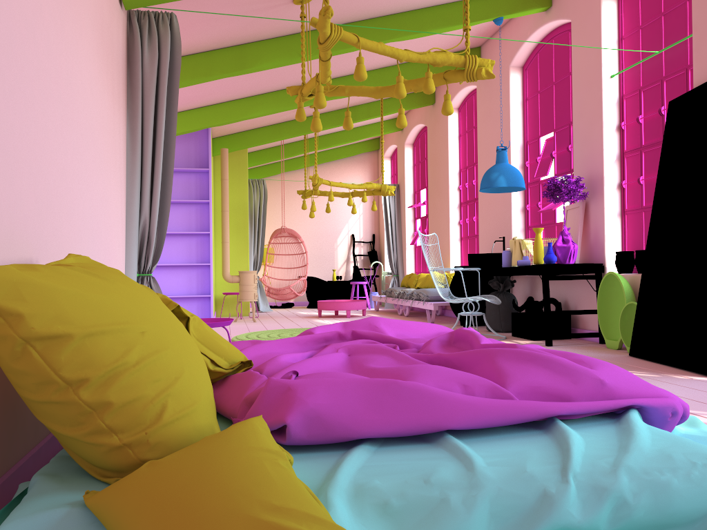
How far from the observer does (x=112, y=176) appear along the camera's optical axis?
155 inches

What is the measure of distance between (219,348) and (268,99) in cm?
671

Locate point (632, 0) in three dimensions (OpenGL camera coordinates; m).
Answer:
(2.78, 2.71, -6.10)

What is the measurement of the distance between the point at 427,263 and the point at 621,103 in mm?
2580

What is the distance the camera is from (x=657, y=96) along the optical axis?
18.9 ft

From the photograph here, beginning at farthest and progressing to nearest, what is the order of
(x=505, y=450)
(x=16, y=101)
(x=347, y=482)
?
(x=16, y=101) → (x=505, y=450) → (x=347, y=482)

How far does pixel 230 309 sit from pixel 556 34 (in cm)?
708

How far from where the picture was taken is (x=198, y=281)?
928cm

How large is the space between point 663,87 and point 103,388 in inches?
229

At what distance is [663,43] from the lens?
223 inches

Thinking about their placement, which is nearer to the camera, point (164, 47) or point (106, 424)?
point (106, 424)

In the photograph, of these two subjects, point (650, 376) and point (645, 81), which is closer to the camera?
point (650, 376)

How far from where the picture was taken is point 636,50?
6.04 metres

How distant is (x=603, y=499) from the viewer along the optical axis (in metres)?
1.59

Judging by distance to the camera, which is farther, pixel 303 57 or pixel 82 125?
pixel 303 57

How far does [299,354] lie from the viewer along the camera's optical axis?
256 cm

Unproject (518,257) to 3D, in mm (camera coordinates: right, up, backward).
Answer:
(1910, 173, -7073)

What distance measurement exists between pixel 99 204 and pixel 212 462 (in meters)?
2.60

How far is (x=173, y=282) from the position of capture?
30.2 feet

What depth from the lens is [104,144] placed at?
3.68 metres

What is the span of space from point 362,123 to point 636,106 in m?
7.28

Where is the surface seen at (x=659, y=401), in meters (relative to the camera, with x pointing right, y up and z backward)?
(1.08, -0.46, -2.16)

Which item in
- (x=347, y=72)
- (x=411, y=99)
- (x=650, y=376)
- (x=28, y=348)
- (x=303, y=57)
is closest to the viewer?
(x=28, y=348)
